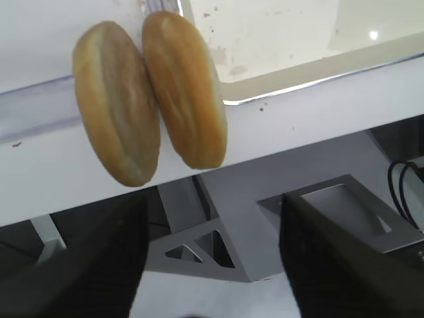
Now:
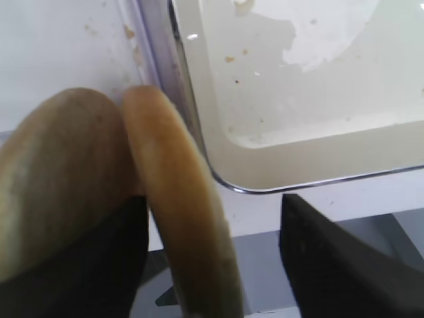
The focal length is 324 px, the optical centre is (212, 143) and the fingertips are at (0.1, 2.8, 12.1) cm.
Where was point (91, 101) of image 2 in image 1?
[120, 32]
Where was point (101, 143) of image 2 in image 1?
[130, 59]
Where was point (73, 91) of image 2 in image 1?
[109, 23]
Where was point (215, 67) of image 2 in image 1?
[198, 21]
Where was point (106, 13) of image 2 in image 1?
out of view
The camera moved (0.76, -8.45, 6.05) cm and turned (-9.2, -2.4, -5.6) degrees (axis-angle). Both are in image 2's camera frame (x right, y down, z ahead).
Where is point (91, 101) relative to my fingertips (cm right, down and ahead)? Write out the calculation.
Same point in image 1: (120, 32)
Lens distortion: small
Corrected for the turn = (120, 32) rotated by (9.2, 2.4, 5.6) degrees = (143, -37)
Disparity in y = -37 - 101 = -138 px
Pixels from centre = -37 - 143 = -180 px
Depth = (focal length * move down - pixels from centre * move ahead) / disparity = (324 * (-8.45) - (-180) * 6.05) / (-138) = (-2737.8 - (-1089)) / (-138) = -1648.8 / (-138) = 11.9 cm
Right of the camera = (x - centre x) * depth / focal length = (91 - 212) * 11.9 / 324 = -4.4 cm
Down from the camera = (y - centre y) * depth / focal length = (101 - 143) * 11.9 / 324 = -1.5 cm
Offset = (right, down, depth) - fingertips = (-4.4, -1.5, 11.9) - (0.1, 2.8, 12.1) = (-4.5, -4.3, -0.2) cm
Would closing now pinch that exact spot? no
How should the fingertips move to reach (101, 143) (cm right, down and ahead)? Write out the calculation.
Same point in image 1: (130, 59)
Lens distortion: small
Corrected for the turn = (130, 59) rotated by (9.2, 2.4, 5.6) degrees = (152, -6)
Disparity in y = -6 - 143 = -149 px
Pixels from centre = -6 - 143 = -149 px
Depth = (focal length * move down - pixels from centre * move ahead) / disparity = (324 * (-8.45) - (-149) * 6.05) / (-149) = (-2737.8 - (-901.45)) / (-149) = -1836.35 / (-149) = 12.3 cm
Right of the camera = (x - centre x) * depth / focal length = (101 - 212) * 12.3 / 324 = -4.2 cm
Down from the camera = (y - centre y) * depth / focal length = (143 - 143) * 12.3 / 324 = 0.0 cm
Offset = (right, down, depth) - fingertips = (-4.2, 0.0, 12.3) - (0.1, 2.8, 12.1) = (-4.3, -2.8, 0.2) cm
Would closing now pinch that exact spot? no
